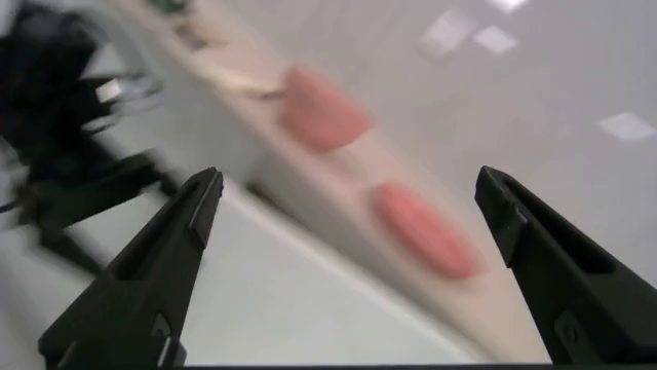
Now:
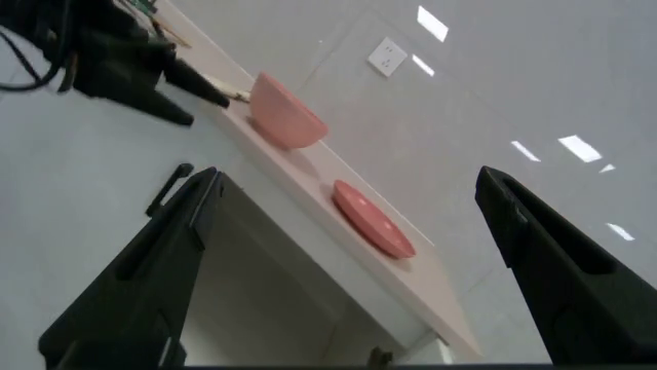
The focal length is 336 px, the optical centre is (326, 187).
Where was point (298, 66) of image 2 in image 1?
[345, 55]
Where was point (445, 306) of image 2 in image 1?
[513, 332]
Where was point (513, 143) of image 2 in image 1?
[603, 125]
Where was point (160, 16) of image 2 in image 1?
[199, 18]
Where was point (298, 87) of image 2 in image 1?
[345, 78]
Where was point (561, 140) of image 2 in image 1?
out of view
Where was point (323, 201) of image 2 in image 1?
[364, 209]
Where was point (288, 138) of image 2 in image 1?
[325, 137]
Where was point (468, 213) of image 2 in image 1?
hidden
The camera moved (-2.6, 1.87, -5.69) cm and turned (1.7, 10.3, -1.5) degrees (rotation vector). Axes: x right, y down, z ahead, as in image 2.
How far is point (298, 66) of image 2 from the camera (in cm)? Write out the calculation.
In image 1: (345, 55)
Lens distortion: small
Without the rotation = (345, 55) rotated by (-1.7, -10.3, 1.5) degrees = (288, 66)
Disparity in x = 288 - 298 = -10 px
Pixels from centre = 288 - 326 = -38 px
Depth = (focal length × move right - pixels from centre × move ahead) / disparity = (336 × (-2.6) - (-38) × (-5.69)) / (-10) = (-873.6 - 216.22) / (-10) = -1089.82 / (-10) = 109.0 cm
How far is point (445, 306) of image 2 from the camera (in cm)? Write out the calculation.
In image 1: (513, 332)
Lens distortion: small
Without the rotation = (513, 332) rotated by (-1.7, -10.3, 1.5) degrees = (439, 336)
Disparity in y = 336 - 306 = 30 px
Pixels from centre = 336 - 187 = 149 px
Depth = (focal length × move down - pixels from centre × move ahead) / disparity = (336 × 1.87 - 149 × (-5.69)) / 30 = (628.32 - (-847.81)) / 30 = 1476.13 / 30 = 49.2 cm
